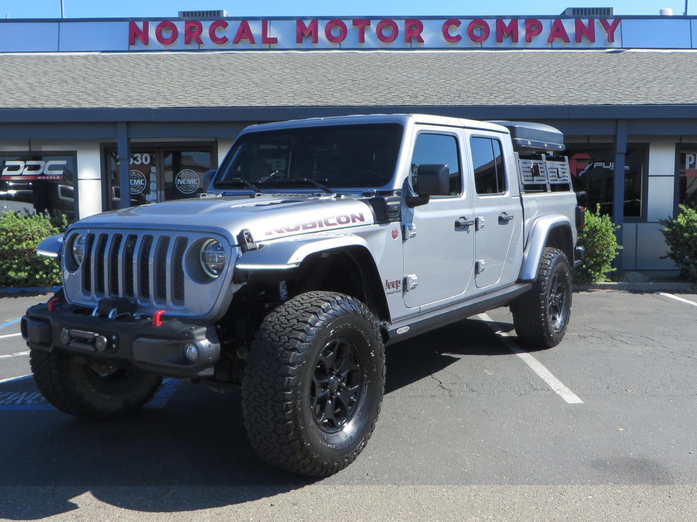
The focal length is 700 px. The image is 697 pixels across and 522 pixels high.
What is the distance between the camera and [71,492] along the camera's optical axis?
367cm

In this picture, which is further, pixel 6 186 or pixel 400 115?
pixel 6 186

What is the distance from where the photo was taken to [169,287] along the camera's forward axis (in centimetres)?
374

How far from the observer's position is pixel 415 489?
368 centimetres

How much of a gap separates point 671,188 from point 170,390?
11.1m

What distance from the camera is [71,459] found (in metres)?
4.13

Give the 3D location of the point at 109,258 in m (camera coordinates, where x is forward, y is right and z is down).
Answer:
(3.96, -1.36, -0.02)

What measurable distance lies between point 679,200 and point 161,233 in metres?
12.2

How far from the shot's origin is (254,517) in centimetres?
339

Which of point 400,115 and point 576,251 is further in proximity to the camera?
point 576,251

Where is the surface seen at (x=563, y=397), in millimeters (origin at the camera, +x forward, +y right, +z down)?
(5258, 1630, 1038)

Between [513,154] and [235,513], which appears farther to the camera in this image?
[513,154]

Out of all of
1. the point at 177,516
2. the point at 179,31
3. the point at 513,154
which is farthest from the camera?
the point at 179,31

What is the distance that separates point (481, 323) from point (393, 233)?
408cm

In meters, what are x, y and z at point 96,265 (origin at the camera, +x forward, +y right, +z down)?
(4.04, -1.46, 0.03)

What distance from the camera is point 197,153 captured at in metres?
13.5

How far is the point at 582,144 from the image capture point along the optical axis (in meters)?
13.4

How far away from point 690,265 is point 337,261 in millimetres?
8727

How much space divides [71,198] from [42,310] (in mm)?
9917

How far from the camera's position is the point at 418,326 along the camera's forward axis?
4772mm

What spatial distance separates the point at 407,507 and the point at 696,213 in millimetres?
9787

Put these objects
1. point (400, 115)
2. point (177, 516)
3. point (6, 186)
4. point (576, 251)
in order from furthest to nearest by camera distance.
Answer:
point (6, 186), point (576, 251), point (400, 115), point (177, 516)

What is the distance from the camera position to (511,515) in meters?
3.36
